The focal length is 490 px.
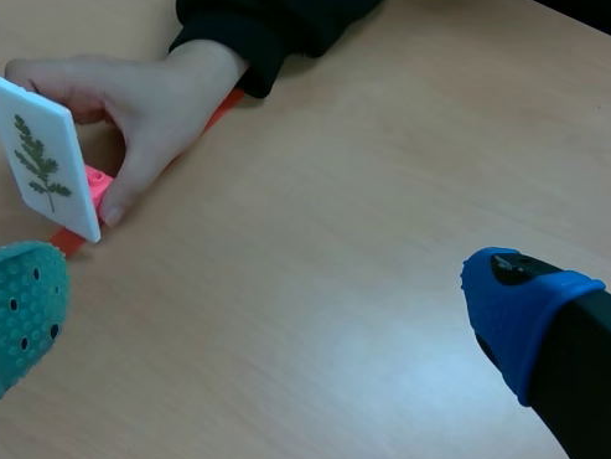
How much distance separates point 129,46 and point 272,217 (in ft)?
0.69

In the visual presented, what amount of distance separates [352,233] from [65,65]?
0.21m

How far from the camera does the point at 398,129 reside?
16.30 inches

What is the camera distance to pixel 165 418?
271 millimetres

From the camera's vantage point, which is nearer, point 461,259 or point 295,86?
point 461,259

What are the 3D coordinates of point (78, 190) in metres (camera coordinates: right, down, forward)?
(-0.127, -0.022, 0.274)

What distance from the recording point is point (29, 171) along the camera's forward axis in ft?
0.94

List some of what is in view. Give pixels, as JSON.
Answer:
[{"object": "small pink-red block", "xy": [96, 187]}]

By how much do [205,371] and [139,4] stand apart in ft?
1.15

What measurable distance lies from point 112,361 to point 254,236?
0.12 m

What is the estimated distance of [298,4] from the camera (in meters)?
0.37

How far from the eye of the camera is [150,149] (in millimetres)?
311

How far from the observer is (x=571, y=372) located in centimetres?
8.0

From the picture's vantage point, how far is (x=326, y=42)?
16.00 inches

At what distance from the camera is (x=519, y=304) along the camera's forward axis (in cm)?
9.1

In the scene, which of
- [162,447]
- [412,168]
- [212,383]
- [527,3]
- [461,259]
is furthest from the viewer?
[527,3]

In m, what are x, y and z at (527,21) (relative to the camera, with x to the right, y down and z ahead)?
(0.237, -0.221, 0.520)

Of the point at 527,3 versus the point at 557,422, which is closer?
the point at 557,422
